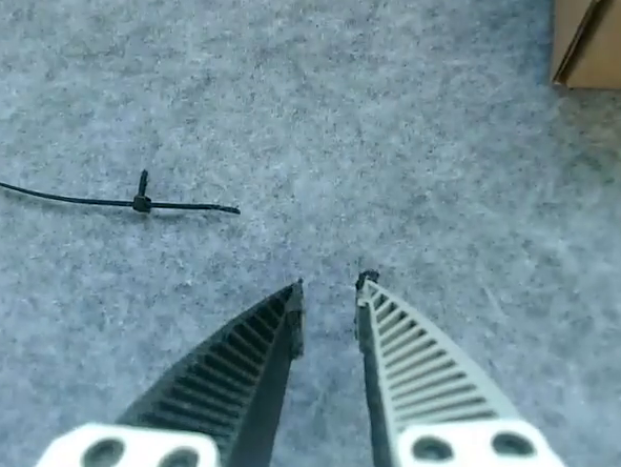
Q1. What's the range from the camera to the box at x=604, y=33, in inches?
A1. 4.5 inches

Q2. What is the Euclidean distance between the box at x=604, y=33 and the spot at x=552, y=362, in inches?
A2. 3.3 inches

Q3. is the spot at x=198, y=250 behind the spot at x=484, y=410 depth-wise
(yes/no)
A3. yes

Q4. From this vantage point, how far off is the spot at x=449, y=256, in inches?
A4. 5.4 inches

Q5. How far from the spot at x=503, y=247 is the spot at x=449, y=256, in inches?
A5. 0.6 inches

